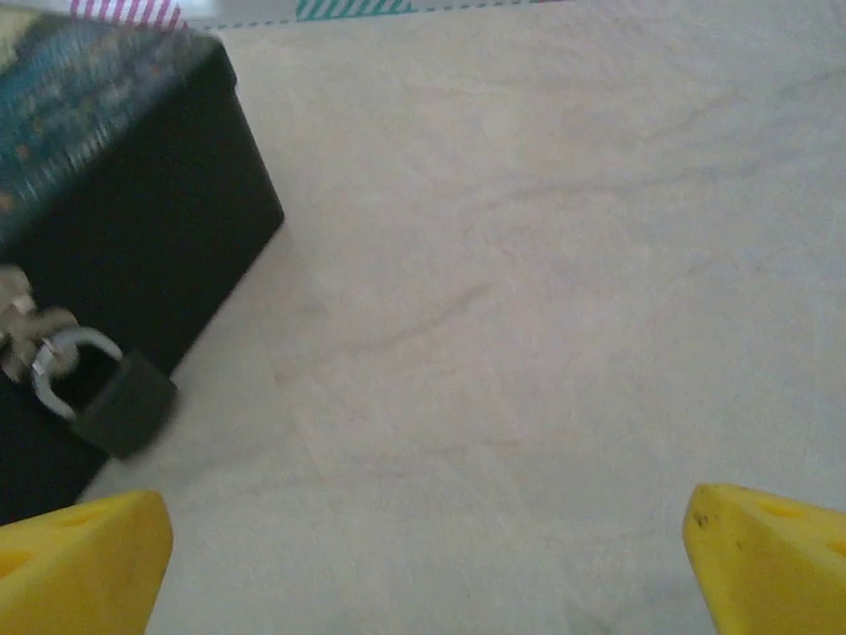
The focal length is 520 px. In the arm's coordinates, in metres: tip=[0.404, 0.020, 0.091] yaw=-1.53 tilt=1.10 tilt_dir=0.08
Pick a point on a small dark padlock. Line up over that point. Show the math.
Small dark padlock: at (127, 413)
Spot straight below the gripper: (443, 593)
Offset right in the picture ≈ -0.105 m
Offset up in the picture ≈ 0.052 m
Picture right, in the arm's axes = (cos(yaw), sin(yaw)) = (cos(-1.53), sin(-1.53)) = (0.041, -0.999)
Picture up, in the arm's axes = (-sin(yaw), cos(yaw)) = (0.999, 0.041)
Move = offset right × picture right + offset up × picture up = -0.105 × (0.041, -0.999) + 0.052 × (0.999, 0.041) = (0.048, 0.107) m
Goal = tip + move = (0.404, 0.020) + (0.048, 0.107) = (0.452, 0.127) m
Distance to move = √(0.048² + 0.107²) = 0.117 m
Lined up before moving (within 0.02 m)? 0.117 ≥ 0.02, so no
